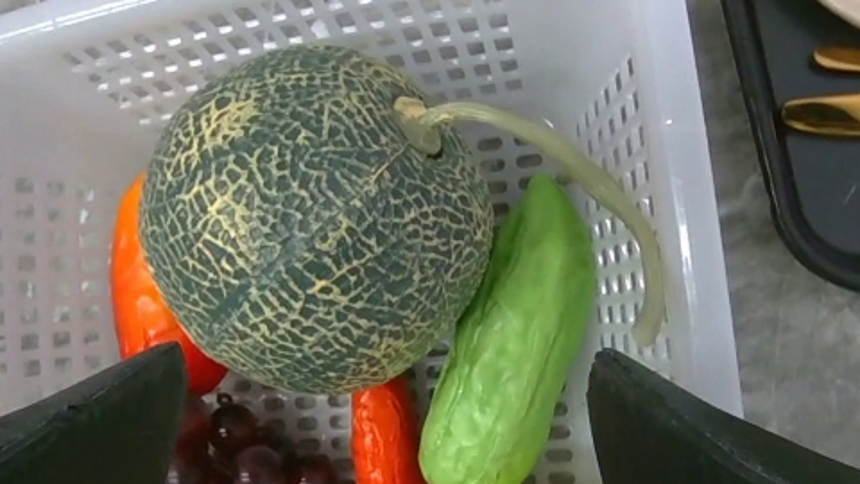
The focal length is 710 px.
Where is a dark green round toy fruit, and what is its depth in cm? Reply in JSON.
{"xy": [318, 226], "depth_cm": 19.4}
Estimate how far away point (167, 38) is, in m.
0.251
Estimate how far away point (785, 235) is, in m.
0.256
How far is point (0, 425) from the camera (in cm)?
9.8
